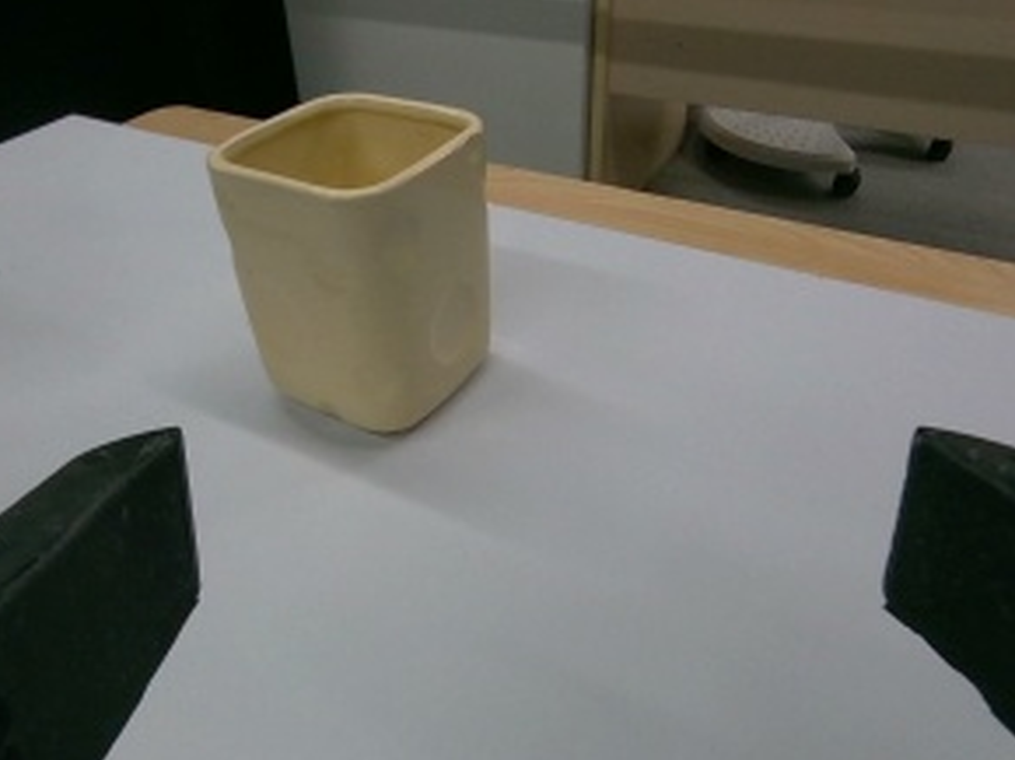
<question>Give me the width of the cup, please.</question>
<answer>Roughly 9.6 centimeters.</answer>
<question>Guess how far the cup is from the lens.</question>
<answer>Roughly 25.1 centimeters.</answer>
